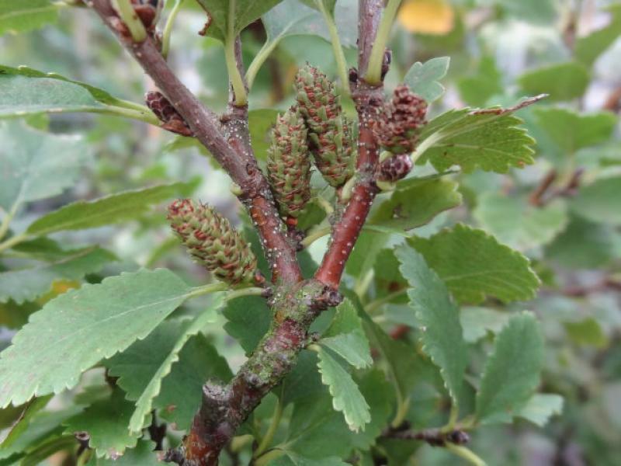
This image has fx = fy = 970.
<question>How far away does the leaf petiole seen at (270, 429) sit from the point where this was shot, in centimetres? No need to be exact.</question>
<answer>14 cm.</answer>
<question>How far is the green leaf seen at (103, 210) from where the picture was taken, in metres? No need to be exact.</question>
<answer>0.15 m.</answer>
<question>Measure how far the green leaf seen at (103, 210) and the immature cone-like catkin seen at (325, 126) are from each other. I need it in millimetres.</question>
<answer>46 mm.</answer>
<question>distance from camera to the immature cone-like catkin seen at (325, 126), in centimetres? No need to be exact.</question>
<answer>13 cm.</answer>
